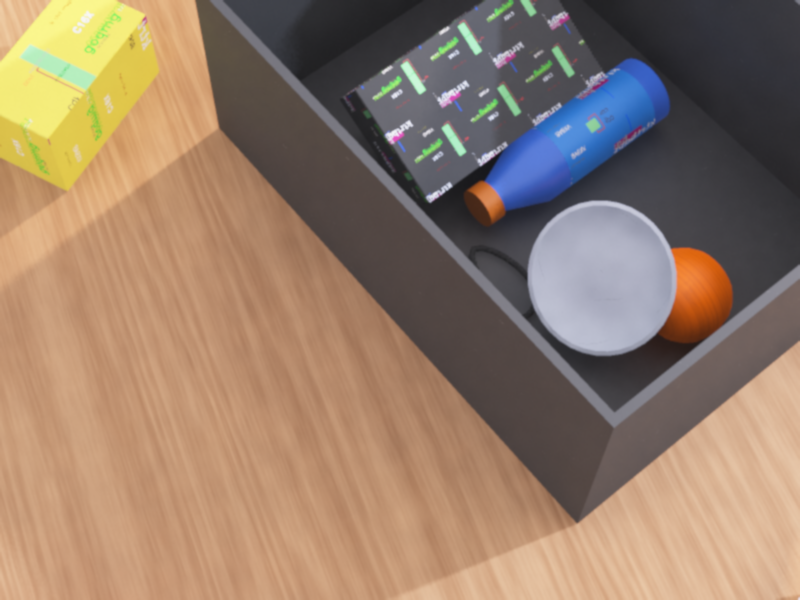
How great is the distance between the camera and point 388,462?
3.142ft

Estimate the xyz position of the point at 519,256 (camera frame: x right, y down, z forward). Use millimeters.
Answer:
(86, -31, 1026)

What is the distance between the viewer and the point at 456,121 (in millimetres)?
1000

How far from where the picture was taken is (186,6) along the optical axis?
3.703 ft

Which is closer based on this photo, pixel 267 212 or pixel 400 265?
pixel 400 265

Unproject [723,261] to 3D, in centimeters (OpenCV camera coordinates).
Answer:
(23.2, -2.8, 102.6)

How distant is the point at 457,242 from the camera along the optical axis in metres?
1.031

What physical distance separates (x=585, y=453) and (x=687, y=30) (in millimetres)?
359

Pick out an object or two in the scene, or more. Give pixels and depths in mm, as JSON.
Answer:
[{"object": "bottle", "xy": [571, 141], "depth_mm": 1012}, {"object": "bowl", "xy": [602, 278], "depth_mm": 971}]

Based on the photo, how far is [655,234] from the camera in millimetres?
936

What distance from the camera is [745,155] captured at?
1.067m

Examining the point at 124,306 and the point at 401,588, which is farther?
the point at 124,306

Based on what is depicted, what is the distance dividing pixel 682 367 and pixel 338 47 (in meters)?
0.425

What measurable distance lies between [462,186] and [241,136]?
16.6 centimetres

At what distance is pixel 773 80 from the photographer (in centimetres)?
99.1

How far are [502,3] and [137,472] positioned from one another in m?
0.413

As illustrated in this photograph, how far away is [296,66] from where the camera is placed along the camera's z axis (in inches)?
42.32
